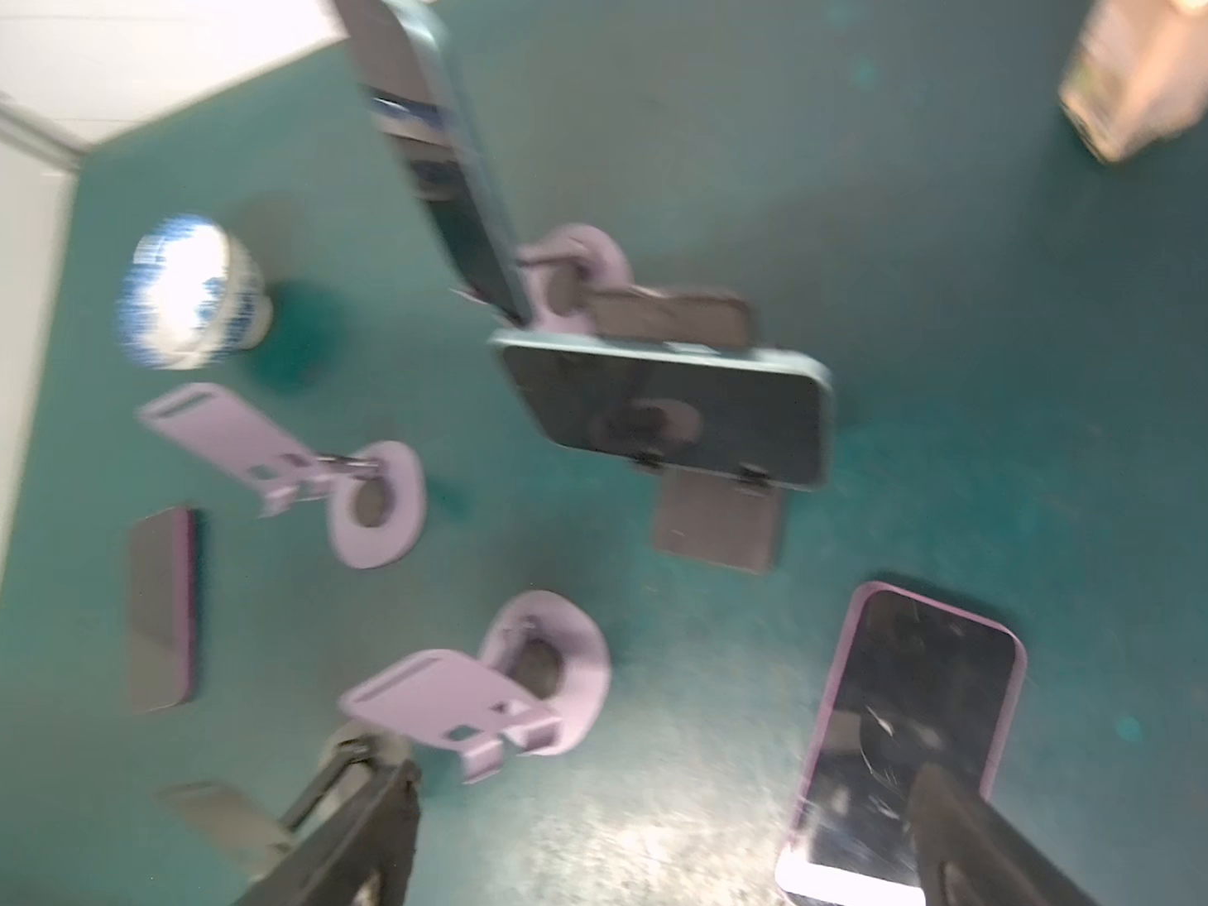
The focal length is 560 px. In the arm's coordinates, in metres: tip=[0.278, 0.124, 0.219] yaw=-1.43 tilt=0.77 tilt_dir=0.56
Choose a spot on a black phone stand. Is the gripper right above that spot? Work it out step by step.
Black phone stand: at (720, 523)
Going straight down, the gripper lands at: (808, 677)
Offset right in the picture ~ -0.040 m
Offset up in the picture ~ 0.073 m
Picture right, in the arm's axes = (cos(yaw), sin(yaw)) = (cos(-1.43), sin(-1.43)) = (0.140, -0.990)
Picture up, in the arm's axes = (-sin(yaw), cos(yaw)) = (0.990, 0.140)
Move = offset right * picture right + offset up * picture up = -0.040 * (0.140, -0.990) + 0.073 * (0.990, 0.140) = (0.067, 0.050) m
Goal = tip + move = (0.278, 0.124) + (0.067, 0.050) = (0.345, 0.174) m
Distance to move = sqrt(0.067**2 + 0.050**2) = 0.084 m
Lined up (within 0.02 m)? 0.084 >= 0.02, so no
